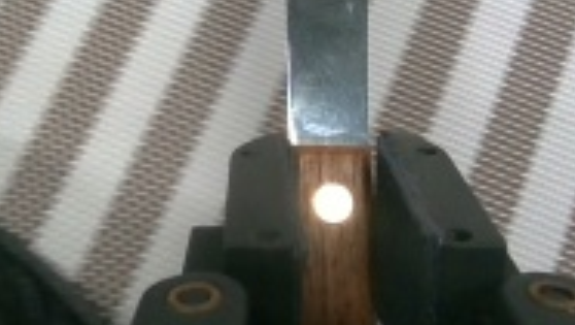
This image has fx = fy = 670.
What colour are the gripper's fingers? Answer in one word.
Black

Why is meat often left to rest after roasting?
Resting helps the meat keep its juices when it is carved.

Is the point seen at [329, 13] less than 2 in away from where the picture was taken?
no

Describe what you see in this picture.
A tool with a flat metal blade and a wooden handle is held between two black gripper fingers. There is a bright round spot on the handle. Behind it is a woven surface with brown and white stripes.

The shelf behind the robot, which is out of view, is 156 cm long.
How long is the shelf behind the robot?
The shelf behind the robot is 156 cm long.

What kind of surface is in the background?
A striped woven surface.

